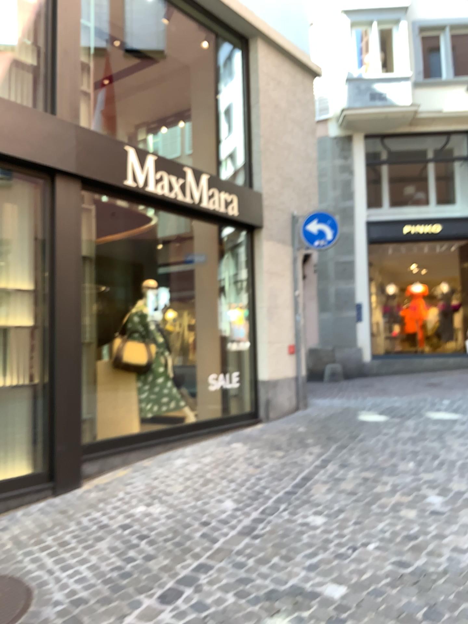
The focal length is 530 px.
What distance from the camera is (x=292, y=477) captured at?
437 centimetres

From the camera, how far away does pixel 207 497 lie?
4.03 metres

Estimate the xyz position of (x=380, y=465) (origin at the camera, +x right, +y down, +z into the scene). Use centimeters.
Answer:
(123, 132, 448)

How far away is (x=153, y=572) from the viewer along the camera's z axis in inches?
116

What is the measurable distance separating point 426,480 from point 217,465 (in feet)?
5.93

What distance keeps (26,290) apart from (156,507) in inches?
78.7

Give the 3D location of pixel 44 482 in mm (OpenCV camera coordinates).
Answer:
(-1585, 1430, 4379)

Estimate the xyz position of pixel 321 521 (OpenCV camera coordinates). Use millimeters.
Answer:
(565, 1377, 3439)

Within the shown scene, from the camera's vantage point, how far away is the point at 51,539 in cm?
346

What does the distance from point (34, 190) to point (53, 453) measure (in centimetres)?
220

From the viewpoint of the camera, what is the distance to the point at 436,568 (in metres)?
2.70

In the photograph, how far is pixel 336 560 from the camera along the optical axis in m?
2.90

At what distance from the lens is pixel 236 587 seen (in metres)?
2.72

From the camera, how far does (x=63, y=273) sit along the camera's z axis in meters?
4.48

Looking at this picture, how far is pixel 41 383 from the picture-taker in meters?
4.33
